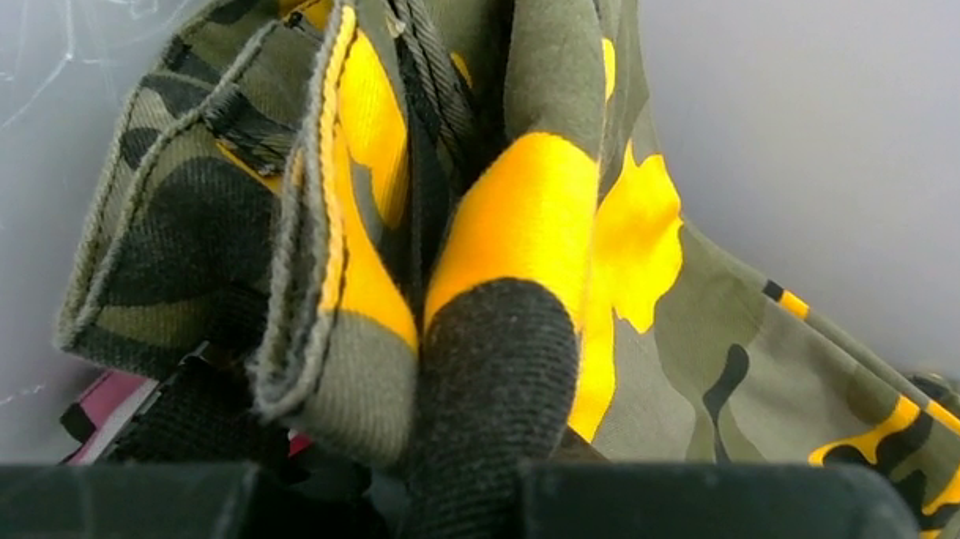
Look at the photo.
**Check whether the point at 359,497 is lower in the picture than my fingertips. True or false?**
True.

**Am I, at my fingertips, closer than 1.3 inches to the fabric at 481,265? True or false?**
False.

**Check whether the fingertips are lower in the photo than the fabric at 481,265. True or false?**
True.

